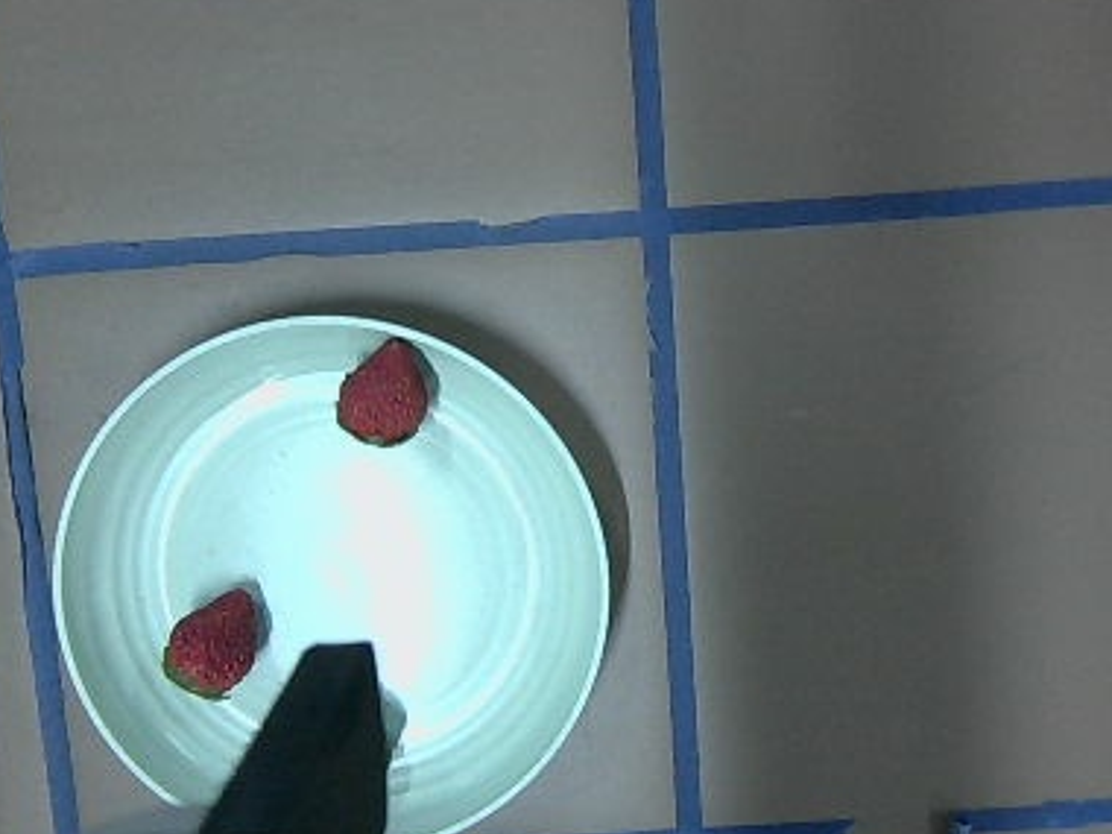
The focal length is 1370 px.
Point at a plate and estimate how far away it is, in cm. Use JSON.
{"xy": [475, 531], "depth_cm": 50.2}
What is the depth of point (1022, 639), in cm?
51.9
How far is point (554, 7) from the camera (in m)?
0.483
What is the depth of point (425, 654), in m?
0.508
